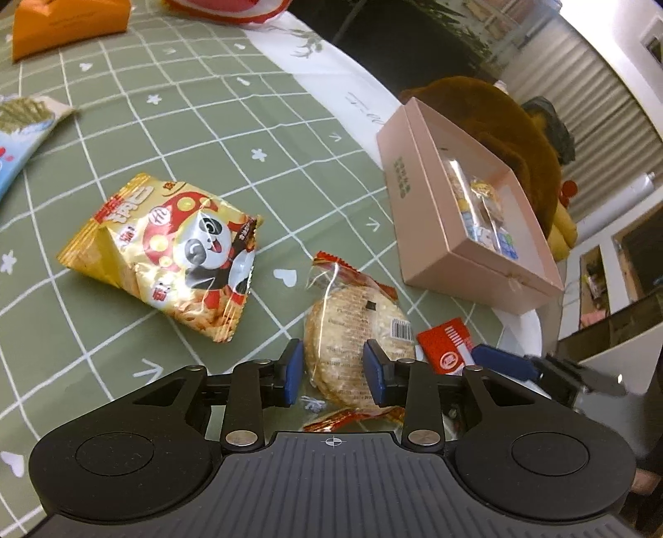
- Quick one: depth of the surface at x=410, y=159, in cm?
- About 27.1 cm.
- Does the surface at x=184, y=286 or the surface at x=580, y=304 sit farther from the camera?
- The surface at x=580, y=304.
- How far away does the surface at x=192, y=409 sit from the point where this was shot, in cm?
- About 7.0 cm.
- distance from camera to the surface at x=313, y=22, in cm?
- About 171.4 cm.
